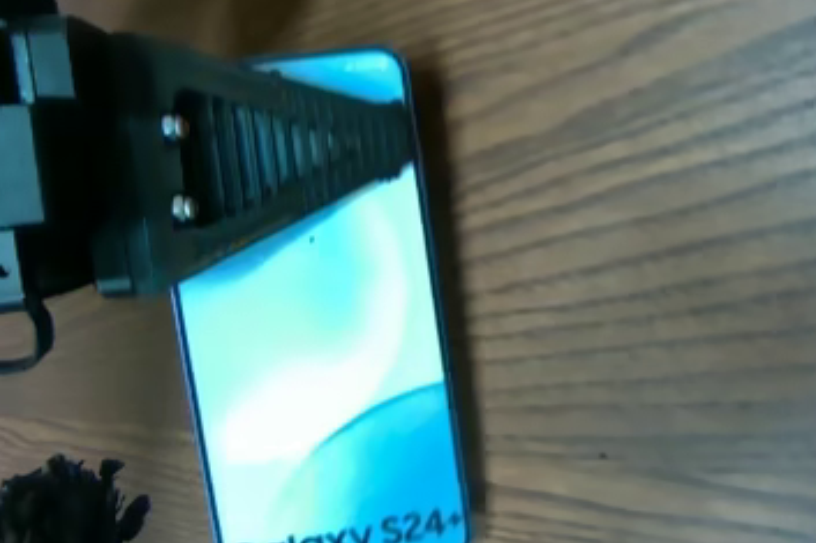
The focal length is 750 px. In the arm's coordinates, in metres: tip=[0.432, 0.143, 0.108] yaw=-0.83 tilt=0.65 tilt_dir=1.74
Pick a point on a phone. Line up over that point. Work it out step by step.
Phone: at (308, 317)
Going straight down, the gripper lands at: (728, 330)
Gap right in the image ≈ -0.115 m
Gap up in the image ≈ -0.004 m
Image right, in the arm's axes = (cos(yaw), sin(yaw)) = (cos(-0.83), sin(-0.83)) = (0.675, -0.738)
Image up, in the arm's axes = (-sin(yaw), cos(yaw)) = (0.738, 0.675)
Move = gap right * image right + gap up * image up = -0.115 * (0.675, -0.738) + (-0.004) * (0.738, 0.675) = (-0.081, 0.082) m
Target = tip + move = (0.432, 0.143) + (-0.081, 0.082) = (0.351, 0.225) m
Distance to move = sqrt((-0.081)^2 + 0.082^2) = 0.115 m
Lined up already (within 0.02 m)? 0.115 >= 0.02, so no
